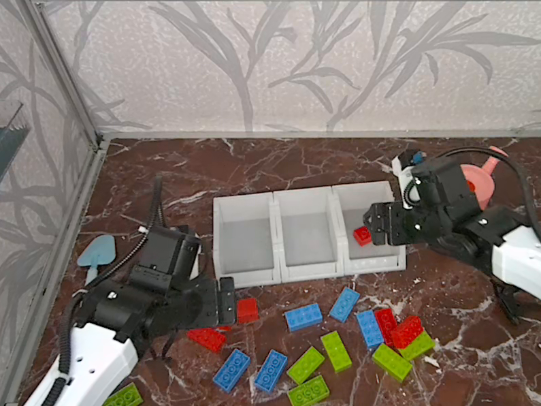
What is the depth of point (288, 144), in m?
1.216
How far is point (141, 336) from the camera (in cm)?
52.9
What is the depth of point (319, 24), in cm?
104.8
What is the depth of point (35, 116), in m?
1.035
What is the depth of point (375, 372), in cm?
86.7
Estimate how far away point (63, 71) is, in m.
1.088
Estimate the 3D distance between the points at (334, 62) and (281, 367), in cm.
64.4
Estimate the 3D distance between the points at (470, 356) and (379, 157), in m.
0.487
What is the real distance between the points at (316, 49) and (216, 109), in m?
0.294
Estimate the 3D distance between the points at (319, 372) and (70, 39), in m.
0.843
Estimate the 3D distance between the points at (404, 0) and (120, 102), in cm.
69.4
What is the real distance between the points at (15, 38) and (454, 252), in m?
0.901
